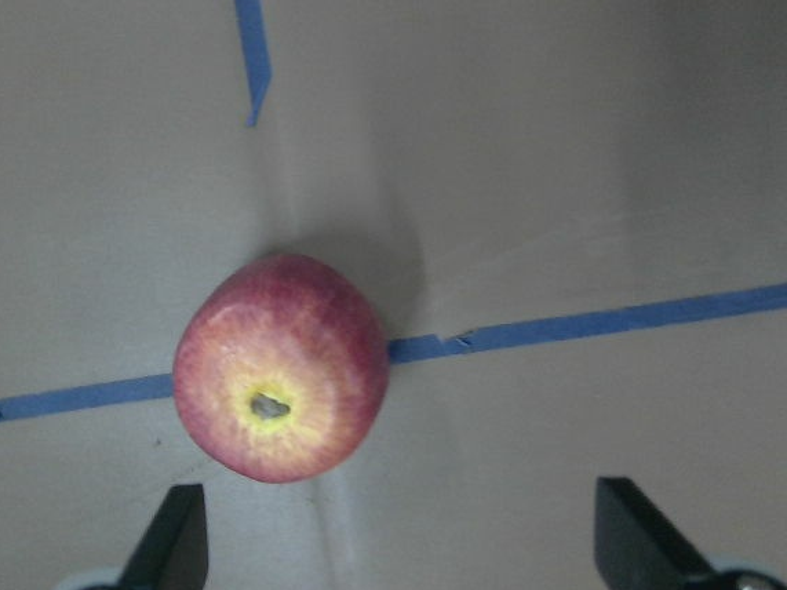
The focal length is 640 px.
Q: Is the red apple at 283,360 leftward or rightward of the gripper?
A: I'd say left.
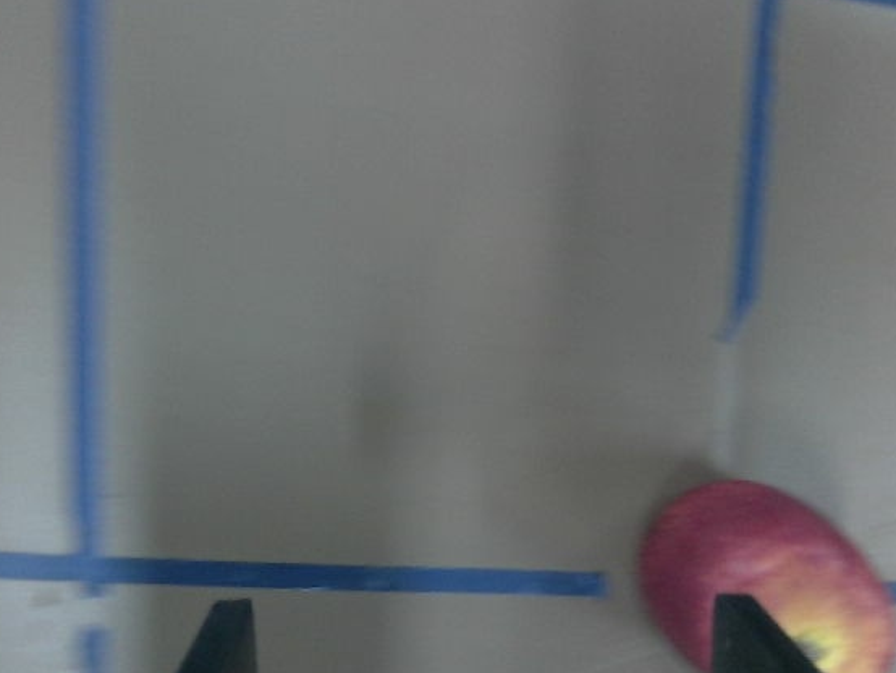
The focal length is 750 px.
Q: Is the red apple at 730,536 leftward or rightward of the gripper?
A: I'd say right.
